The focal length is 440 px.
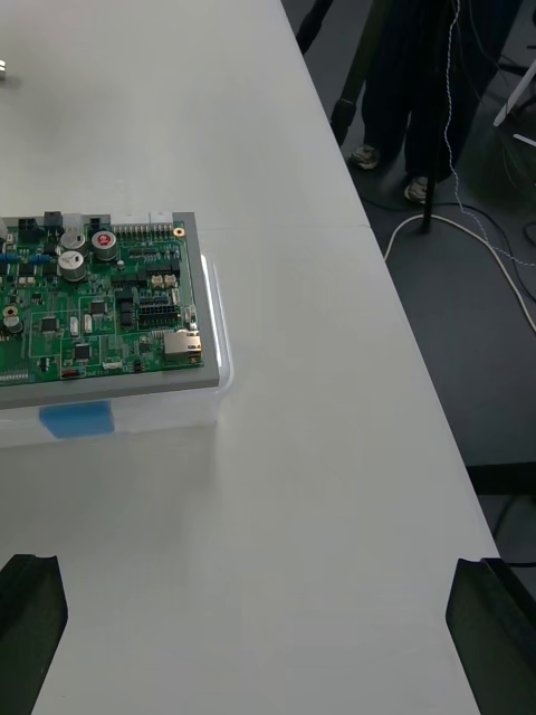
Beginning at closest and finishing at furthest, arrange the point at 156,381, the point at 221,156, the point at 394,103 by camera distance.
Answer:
the point at 156,381, the point at 221,156, the point at 394,103

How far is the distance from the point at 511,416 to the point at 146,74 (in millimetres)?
1270

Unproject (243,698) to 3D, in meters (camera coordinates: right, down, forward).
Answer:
(-0.014, 0.265, 0.338)

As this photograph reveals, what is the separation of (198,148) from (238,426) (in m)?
0.428

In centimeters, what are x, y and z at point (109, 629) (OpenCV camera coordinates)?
(-12.2, 21.8, 34.9)

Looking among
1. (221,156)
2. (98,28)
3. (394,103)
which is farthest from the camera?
(394,103)

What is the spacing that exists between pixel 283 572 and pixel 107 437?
8.06 inches

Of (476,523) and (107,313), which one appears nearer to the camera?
(107,313)

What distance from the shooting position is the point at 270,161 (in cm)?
64.5

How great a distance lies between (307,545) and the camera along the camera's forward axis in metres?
0.398

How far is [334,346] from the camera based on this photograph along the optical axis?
1.654ft

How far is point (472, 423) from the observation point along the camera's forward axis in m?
1.263

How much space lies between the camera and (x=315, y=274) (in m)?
0.553

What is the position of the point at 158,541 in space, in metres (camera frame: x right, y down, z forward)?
(-0.091, 0.161, 0.384)

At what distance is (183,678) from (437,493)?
11.07 inches

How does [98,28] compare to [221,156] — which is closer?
[221,156]

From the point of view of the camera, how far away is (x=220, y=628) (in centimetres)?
35.9

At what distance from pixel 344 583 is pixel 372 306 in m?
0.311

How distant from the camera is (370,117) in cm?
161.9

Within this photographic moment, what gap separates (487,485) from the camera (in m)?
1.144

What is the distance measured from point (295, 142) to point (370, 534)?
1.863 feet

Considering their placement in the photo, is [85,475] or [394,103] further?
[394,103]

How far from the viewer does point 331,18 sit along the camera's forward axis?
8.286ft
